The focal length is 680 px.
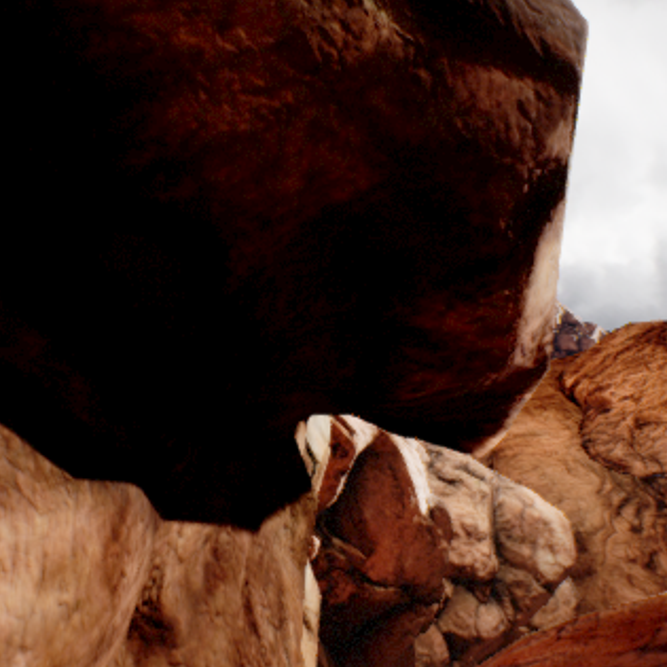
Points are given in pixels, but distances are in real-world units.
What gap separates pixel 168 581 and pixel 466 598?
107ft

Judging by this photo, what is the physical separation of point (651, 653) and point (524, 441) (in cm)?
3371

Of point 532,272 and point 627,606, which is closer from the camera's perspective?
point 532,272

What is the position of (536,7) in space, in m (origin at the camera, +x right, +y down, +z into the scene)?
(0.94, -1.53, 3.33)

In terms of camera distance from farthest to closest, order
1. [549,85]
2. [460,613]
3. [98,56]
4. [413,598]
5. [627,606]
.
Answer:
[460,613], [413,598], [627,606], [549,85], [98,56]

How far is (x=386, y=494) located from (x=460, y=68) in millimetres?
21274

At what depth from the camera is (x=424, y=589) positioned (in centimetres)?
2316

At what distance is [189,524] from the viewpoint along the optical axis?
13.8ft

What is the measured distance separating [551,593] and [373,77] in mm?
36355

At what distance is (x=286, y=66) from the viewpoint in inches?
96.6

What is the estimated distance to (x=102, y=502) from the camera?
2891 mm

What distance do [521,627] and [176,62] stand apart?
37.1m

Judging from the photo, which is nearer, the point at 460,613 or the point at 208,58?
the point at 208,58

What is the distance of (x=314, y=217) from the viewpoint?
2880 mm

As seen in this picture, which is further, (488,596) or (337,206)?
(488,596)

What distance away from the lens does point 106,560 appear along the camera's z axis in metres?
2.91

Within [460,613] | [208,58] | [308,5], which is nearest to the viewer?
[208,58]

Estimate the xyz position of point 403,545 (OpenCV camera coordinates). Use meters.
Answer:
(2.17, 6.92, 22.28)

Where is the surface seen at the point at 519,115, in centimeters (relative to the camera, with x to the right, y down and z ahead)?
(80, -96, 311)

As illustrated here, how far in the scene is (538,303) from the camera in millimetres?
3928

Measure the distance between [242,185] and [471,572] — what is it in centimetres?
3306

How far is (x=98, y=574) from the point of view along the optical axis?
2827 mm

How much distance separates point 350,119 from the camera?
8.89ft
